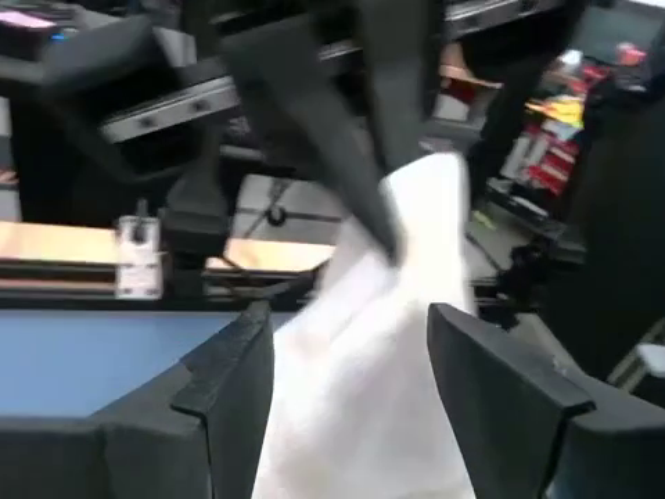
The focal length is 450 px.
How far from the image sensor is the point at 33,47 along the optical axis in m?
0.757

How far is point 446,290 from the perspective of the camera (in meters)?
0.124

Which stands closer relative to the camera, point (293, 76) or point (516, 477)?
point (516, 477)

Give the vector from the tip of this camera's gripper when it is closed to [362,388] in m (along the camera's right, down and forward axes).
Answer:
(0.004, 0.020, 0.021)

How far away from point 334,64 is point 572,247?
696mm

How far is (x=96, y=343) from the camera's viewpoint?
19.87 inches

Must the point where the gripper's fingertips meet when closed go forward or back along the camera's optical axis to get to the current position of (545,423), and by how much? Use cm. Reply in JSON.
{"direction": "back", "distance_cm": 4.6}

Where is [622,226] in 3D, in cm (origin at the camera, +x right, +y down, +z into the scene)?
(115.3, -9.0, 182.8)

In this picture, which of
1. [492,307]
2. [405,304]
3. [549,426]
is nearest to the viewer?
[549,426]

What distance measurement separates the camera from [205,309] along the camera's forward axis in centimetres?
60.6

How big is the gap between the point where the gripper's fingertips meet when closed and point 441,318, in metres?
0.022

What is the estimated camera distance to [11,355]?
45.7 centimetres

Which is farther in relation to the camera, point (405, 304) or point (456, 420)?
point (405, 304)

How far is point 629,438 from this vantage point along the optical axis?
0.050m

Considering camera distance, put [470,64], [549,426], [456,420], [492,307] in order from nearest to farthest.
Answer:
[549,426] < [456,420] < [470,64] < [492,307]

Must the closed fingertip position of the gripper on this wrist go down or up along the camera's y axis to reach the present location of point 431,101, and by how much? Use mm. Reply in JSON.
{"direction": "up", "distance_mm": 65}

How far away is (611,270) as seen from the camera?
1864 mm

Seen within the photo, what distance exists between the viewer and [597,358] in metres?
1.913

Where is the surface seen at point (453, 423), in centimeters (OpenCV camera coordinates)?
(2.5, 3.6, 9.2)

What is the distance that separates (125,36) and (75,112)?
0.028 metres

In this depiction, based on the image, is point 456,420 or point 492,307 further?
point 492,307

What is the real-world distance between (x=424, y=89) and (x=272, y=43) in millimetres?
47

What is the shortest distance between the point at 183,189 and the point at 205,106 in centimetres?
38.0

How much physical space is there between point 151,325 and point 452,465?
1.616ft

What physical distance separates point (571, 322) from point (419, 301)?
86.50 inches

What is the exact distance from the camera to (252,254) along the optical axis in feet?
2.454

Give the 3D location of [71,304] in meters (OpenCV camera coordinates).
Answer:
(-0.320, 0.067, 0.531)
